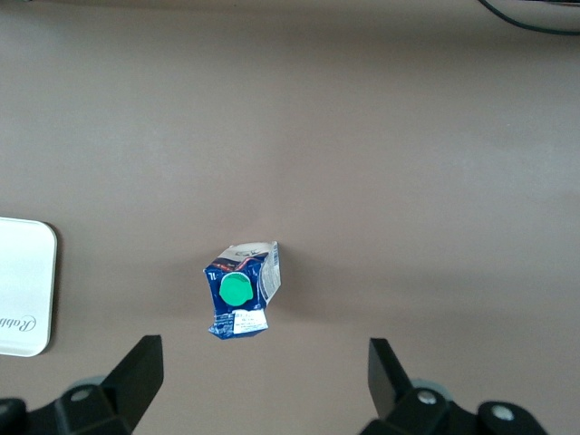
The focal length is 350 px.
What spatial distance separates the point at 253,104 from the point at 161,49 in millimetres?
167

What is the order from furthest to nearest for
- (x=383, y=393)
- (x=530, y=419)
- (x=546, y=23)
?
(x=546, y=23) > (x=383, y=393) > (x=530, y=419)

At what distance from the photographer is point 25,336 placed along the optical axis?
0.560 meters

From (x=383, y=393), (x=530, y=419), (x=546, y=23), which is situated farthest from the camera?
(x=546, y=23)

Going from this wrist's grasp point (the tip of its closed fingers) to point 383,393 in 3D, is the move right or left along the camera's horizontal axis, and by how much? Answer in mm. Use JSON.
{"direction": "right", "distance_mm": 43}

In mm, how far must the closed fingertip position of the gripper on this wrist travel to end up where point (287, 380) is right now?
443

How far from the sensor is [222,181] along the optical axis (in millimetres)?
548

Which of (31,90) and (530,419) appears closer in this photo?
(530,419)

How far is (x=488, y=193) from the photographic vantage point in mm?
540

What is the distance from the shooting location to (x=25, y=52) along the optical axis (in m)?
0.545

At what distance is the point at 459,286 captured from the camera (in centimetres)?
54.7

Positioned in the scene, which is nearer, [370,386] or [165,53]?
[370,386]

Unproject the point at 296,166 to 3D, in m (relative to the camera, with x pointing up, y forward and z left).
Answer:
(0.081, 0.544, -0.007)

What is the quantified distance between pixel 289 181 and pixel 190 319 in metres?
0.270

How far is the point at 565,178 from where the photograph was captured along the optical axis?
1.760ft

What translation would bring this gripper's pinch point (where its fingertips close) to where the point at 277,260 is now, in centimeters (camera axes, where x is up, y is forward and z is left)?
(-0.4, 37.3, 1.1)

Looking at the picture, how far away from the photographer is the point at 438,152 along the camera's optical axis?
21.22 inches

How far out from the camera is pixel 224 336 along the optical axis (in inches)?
14.26

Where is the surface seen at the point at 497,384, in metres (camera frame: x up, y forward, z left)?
(-0.264, 0.552, -0.326)

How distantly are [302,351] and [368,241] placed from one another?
0.203 m

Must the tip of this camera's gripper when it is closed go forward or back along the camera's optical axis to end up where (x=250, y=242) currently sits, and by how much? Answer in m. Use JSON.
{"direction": "forward", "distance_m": 0.388}

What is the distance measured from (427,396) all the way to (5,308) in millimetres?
685

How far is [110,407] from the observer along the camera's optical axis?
0.351 ft

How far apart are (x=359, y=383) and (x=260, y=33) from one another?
57.1cm

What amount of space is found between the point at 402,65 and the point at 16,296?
0.710 m

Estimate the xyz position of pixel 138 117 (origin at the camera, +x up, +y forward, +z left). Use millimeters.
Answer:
(159, 546, 241)

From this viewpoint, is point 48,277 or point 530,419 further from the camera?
point 48,277
